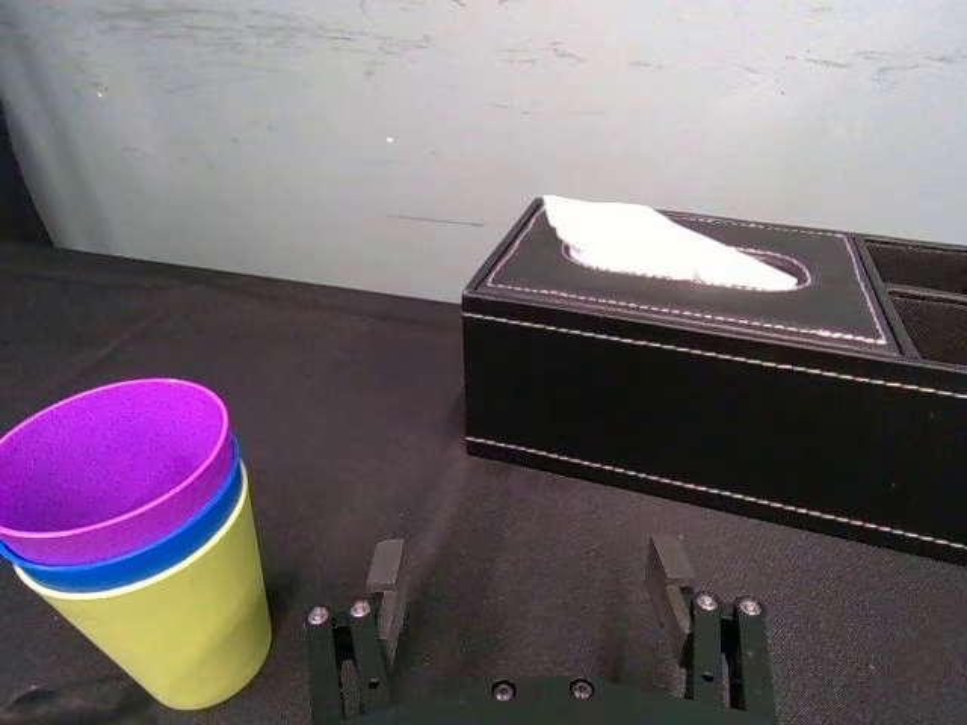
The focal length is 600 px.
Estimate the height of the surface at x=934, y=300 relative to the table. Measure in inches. 3.6in
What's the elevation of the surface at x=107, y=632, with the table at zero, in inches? 2.5in
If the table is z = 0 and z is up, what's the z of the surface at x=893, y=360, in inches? 3.7in
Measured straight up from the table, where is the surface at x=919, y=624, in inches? 0.0in
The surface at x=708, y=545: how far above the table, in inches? 0.0in
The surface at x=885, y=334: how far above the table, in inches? 3.8in
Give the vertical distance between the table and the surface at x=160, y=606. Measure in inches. 2.8in
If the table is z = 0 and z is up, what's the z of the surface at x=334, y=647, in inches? 3.5in
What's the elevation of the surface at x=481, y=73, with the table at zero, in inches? 4.4in
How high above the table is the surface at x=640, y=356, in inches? 3.1in
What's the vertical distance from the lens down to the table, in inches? 8.6in
